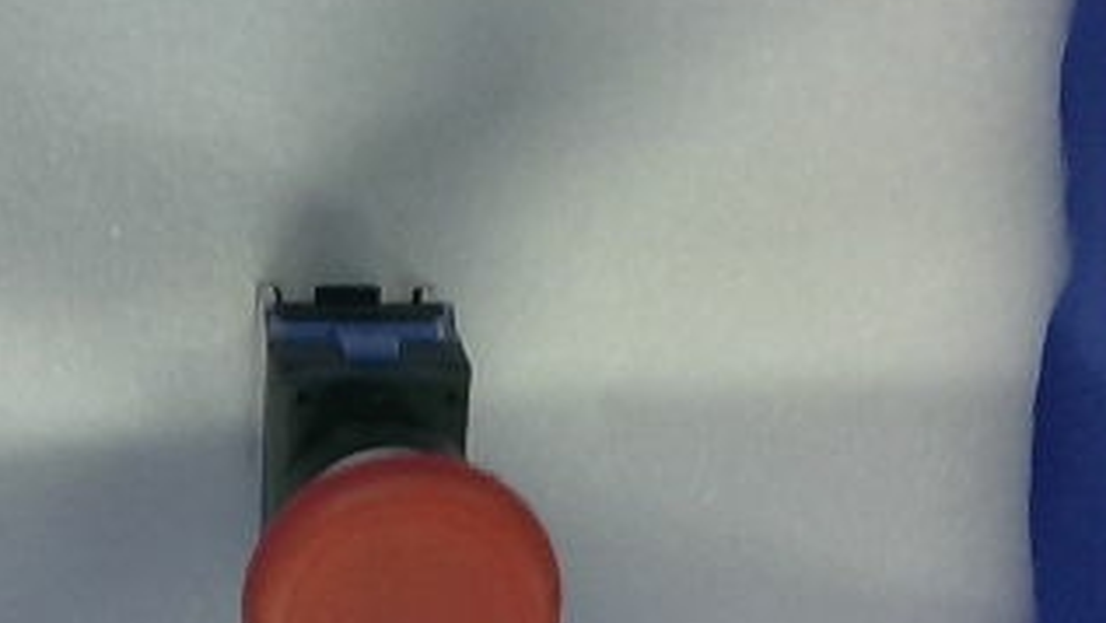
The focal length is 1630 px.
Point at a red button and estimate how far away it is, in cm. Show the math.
Pixel: (400, 610)
Endpoints: (246, 603), (558, 603)
Size in the image = 558 - 246 = 312 px
True size ≈ 3.7 cm
Distance from the camera = focal length * true size / size in the image = 1630 * 3.7 / 312 = 19.3 cm
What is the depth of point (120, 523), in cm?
26.2
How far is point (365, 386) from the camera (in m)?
0.22
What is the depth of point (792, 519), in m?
0.27
